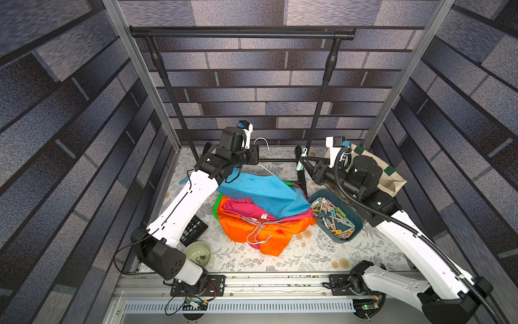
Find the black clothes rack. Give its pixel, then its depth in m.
(335, 37), 0.570 m
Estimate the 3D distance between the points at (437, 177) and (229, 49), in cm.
98.3
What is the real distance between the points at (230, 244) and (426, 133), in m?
0.94
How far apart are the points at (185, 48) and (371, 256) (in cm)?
118.3
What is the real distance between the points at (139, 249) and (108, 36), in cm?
76.5
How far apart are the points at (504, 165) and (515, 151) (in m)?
0.04
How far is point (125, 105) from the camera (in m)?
0.80
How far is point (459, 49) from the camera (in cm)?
66.5
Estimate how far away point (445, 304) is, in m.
0.39
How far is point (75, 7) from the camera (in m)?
0.58
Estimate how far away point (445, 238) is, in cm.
72.2
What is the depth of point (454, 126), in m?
0.68
